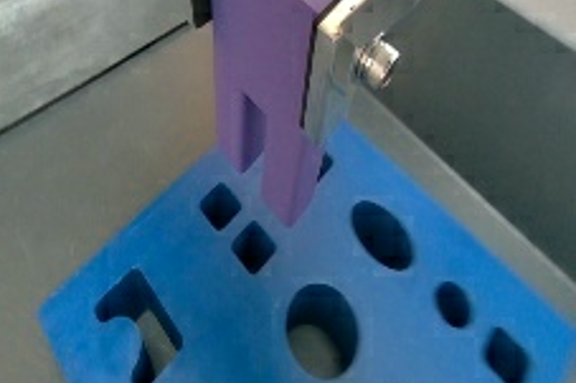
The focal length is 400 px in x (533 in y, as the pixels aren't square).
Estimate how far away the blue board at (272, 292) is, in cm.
24.6
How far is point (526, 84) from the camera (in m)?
0.293
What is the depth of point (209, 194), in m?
0.277
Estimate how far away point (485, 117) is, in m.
0.320
